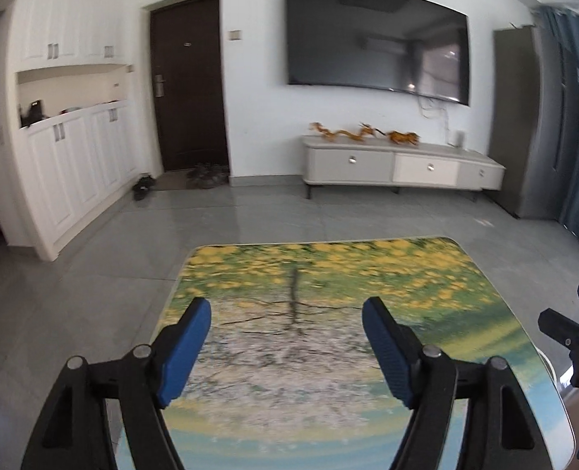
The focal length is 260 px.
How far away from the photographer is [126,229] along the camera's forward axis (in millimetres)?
1559

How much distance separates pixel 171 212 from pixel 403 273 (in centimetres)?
171.3

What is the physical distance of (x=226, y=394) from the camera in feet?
0.822

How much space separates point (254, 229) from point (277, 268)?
105.5 cm

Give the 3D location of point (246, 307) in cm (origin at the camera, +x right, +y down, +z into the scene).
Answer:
(-6.7, 11.1, 37.6)

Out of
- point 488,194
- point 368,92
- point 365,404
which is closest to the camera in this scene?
point 365,404

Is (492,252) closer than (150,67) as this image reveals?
Yes

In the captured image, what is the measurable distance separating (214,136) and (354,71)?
5.011 feet

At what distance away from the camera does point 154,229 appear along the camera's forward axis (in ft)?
5.034

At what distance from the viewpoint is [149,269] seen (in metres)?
1.193

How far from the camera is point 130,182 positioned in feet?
7.085

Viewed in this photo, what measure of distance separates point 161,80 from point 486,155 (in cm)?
338.9

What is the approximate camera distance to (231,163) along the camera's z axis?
1.993m

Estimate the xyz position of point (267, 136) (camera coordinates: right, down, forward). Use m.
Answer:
(-0.169, -0.758, 1.858)

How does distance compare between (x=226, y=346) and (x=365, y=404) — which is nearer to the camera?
(x=365, y=404)

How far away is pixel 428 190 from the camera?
1979 mm

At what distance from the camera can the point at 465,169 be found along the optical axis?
64.60 inches

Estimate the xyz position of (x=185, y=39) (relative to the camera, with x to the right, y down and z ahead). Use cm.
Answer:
(-104.9, -197.9, 184.7)

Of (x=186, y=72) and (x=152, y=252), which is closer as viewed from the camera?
(x=152, y=252)

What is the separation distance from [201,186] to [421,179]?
5.869ft

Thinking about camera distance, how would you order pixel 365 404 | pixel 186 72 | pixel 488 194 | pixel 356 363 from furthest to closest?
pixel 186 72 → pixel 488 194 → pixel 356 363 → pixel 365 404

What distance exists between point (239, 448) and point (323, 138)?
181.3 cm

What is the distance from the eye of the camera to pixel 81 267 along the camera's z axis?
118.6 centimetres
